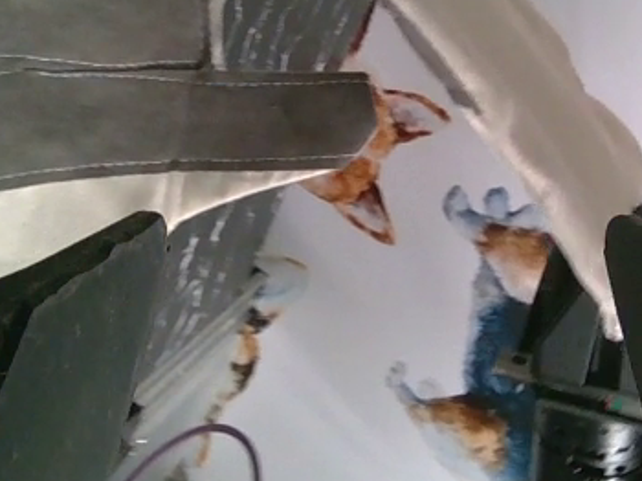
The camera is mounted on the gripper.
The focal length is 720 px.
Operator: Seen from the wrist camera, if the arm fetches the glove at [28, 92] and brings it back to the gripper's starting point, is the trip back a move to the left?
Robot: No.
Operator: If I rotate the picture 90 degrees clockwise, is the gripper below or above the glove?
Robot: Below.
